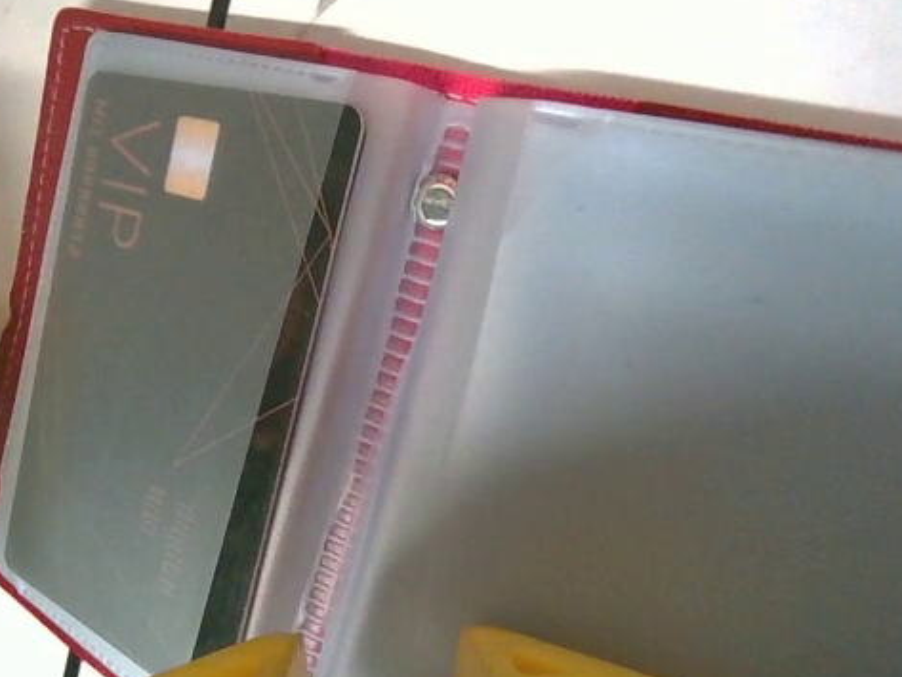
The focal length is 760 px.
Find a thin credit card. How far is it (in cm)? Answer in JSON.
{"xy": [205, 193], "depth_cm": 11.0}
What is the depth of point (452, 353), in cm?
9.2
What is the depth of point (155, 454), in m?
0.116
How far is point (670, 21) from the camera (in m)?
0.083
